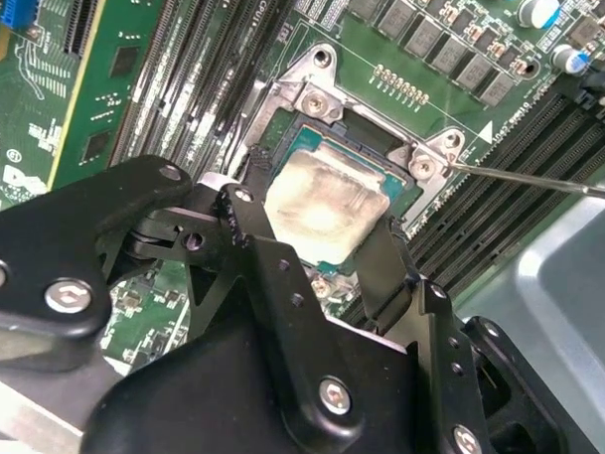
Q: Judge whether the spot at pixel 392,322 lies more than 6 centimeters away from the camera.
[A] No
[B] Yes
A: [B] Yes
